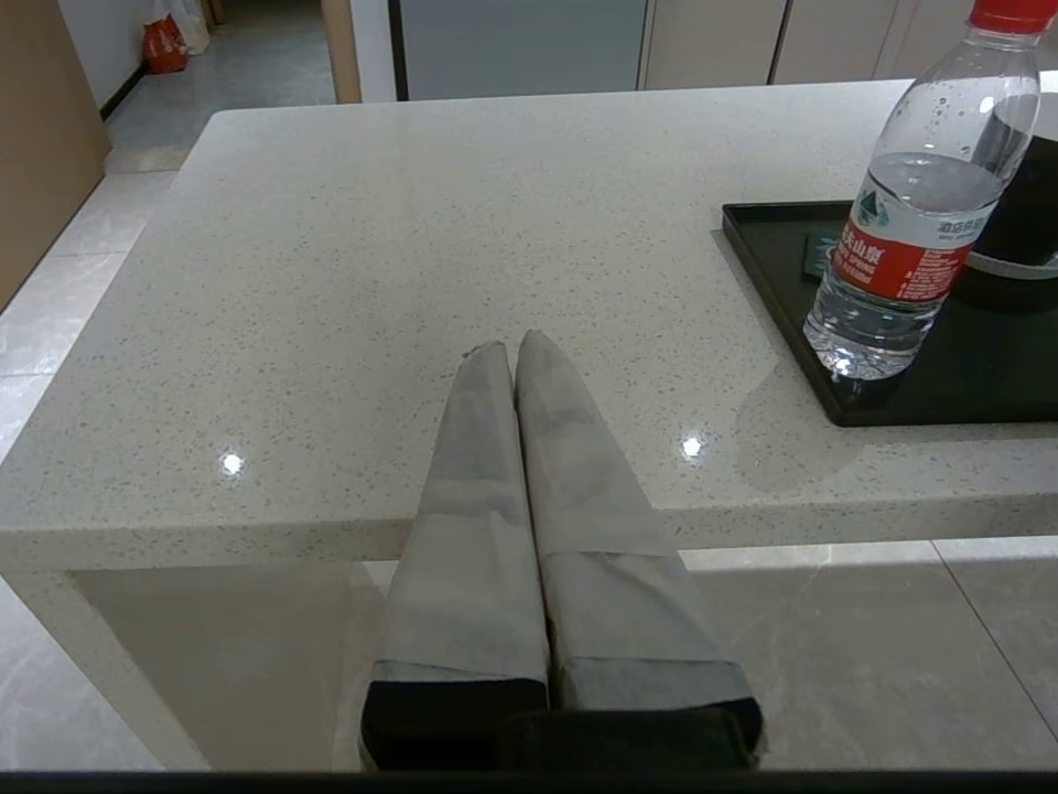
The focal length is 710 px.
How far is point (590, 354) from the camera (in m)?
0.473
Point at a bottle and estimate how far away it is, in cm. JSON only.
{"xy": [915, 208], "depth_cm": 36.4}
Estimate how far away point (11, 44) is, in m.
2.212
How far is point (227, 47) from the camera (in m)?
4.025
